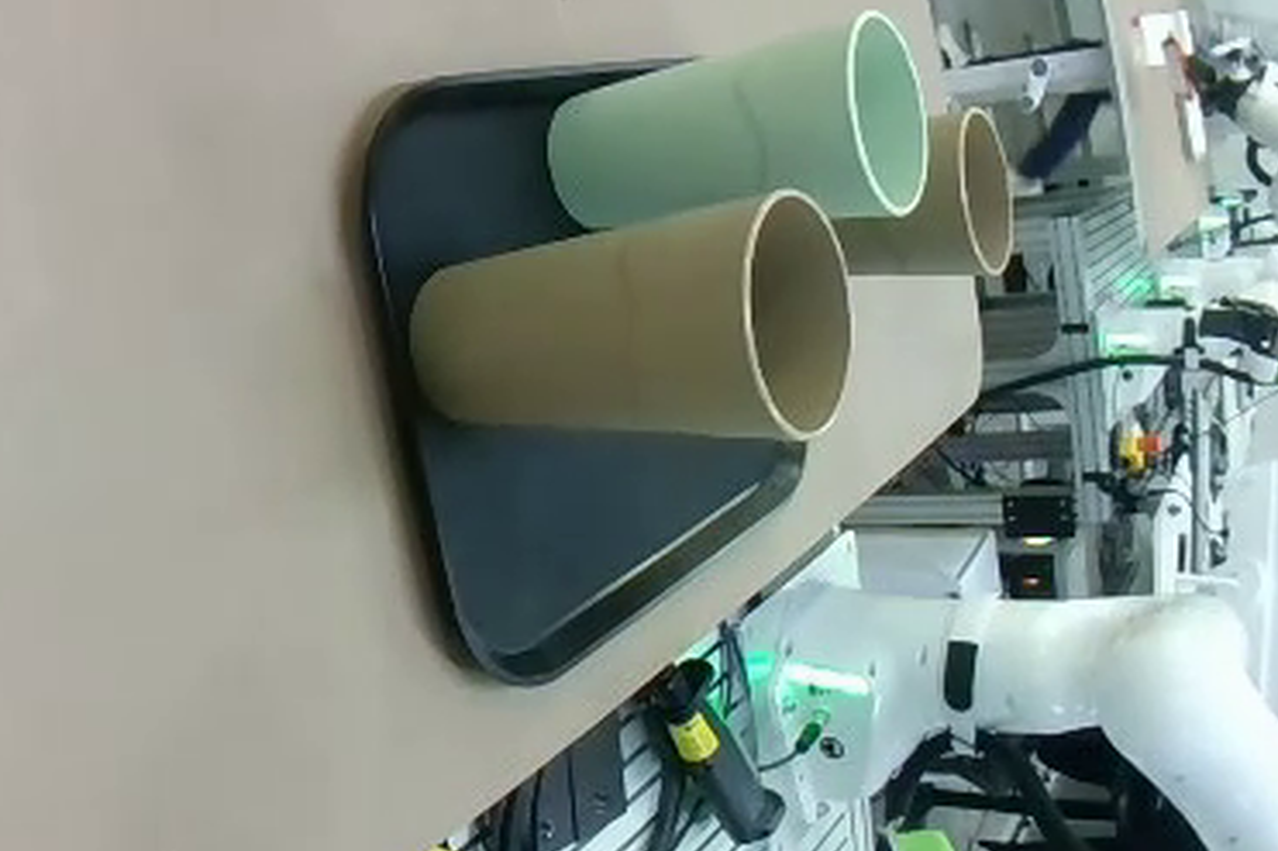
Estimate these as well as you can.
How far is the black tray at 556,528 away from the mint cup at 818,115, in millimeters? Approx. 220 millimeters.
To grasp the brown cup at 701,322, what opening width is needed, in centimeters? Approx. 7.0 centimeters.
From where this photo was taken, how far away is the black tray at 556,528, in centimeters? Approx. 57.2 centimeters.
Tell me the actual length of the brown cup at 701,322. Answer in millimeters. Approx. 170 millimeters.
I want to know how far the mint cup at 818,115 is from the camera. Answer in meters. Approx. 0.472 meters.
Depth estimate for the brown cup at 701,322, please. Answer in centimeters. Approx. 39.9 centimeters.
